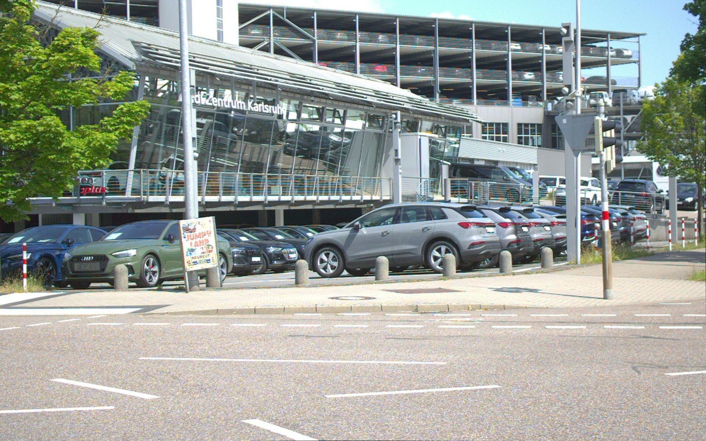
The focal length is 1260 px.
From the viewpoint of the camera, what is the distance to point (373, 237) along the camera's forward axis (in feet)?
93.4

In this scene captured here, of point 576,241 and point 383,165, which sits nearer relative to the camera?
point 576,241

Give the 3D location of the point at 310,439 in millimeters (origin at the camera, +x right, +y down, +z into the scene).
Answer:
(-271, 1489, 8449)

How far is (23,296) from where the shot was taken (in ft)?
73.2

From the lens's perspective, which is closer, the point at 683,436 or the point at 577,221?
the point at 683,436

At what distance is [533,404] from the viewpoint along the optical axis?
9852 mm

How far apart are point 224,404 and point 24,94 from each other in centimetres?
1358

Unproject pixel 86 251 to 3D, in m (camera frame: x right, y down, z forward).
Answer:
(-5.22, 0.70, 24.91)

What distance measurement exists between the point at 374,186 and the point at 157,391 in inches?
1922

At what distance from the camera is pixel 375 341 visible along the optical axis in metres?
14.9

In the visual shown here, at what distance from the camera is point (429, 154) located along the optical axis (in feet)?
211

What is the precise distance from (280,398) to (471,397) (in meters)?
1.57

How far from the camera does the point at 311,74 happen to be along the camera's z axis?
55.1 m

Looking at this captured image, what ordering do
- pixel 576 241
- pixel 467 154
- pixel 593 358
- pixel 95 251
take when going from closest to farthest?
1. pixel 593 358
2. pixel 95 251
3. pixel 576 241
4. pixel 467 154

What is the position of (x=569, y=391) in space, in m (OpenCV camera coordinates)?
(1.80, 1.43, 10.39)

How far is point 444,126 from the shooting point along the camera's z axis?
7118cm

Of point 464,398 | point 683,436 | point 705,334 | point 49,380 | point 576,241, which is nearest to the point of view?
point 683,436

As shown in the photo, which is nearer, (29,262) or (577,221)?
(29,262)

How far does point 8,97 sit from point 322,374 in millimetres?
12729

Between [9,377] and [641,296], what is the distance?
13.0 m

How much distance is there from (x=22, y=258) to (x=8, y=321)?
7239 mm

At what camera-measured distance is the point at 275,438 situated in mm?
8509

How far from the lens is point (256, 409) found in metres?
9.70
